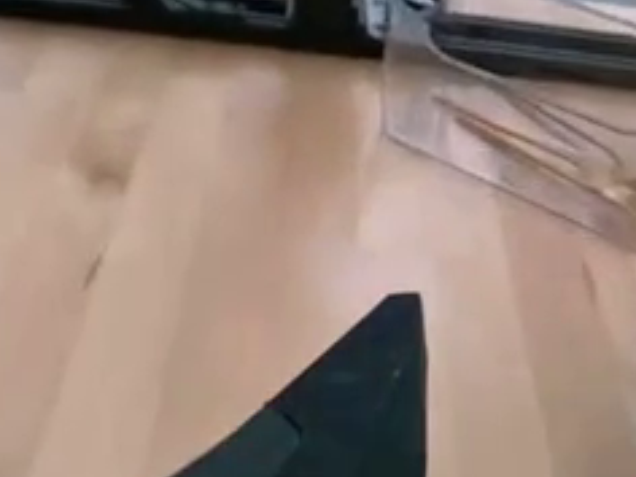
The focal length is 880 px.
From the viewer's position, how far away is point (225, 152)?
1.961 ft

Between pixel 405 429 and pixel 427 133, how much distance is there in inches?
22.33

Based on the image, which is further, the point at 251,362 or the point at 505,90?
the point at 505,90

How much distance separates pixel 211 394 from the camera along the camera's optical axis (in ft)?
1.421

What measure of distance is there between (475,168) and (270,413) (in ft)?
1.806

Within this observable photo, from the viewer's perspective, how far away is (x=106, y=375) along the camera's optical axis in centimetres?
43.8

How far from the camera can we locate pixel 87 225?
0.526m

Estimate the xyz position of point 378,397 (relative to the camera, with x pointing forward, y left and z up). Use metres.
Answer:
(0.076, -0.006, -0.014)

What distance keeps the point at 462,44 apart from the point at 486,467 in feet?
1.372

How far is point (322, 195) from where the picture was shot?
22.37 inches

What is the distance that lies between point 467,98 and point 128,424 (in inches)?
14.79

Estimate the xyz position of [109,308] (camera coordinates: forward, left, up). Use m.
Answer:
(0.474, 0.105, -0.036)

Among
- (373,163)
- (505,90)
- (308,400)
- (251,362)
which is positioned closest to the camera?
(308,400)

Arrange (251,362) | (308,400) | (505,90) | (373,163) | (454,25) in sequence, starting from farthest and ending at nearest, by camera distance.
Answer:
(454,25) → (505,90) → (373,163) → (251,362) → (308,400)

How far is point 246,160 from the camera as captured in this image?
59.1cm

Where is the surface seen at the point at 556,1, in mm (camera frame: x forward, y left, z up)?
(818, -232, 231)

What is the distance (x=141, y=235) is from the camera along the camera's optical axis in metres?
0.522

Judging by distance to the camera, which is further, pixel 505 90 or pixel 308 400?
pixel 505 90

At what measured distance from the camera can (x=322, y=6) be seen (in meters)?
0.702

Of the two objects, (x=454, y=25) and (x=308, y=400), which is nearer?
(x=308, y=400)

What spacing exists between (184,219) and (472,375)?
0.647 ft

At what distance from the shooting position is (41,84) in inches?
25.33

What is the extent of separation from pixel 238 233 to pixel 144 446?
0.159 metres
